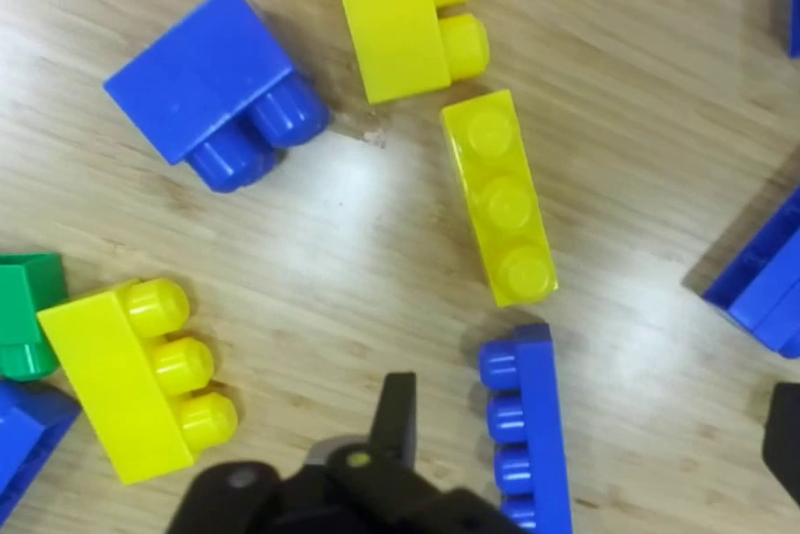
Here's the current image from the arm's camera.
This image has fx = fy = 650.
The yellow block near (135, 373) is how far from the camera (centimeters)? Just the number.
31.0

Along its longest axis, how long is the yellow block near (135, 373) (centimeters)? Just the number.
9.5

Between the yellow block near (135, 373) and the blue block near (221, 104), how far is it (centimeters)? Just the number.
13.9

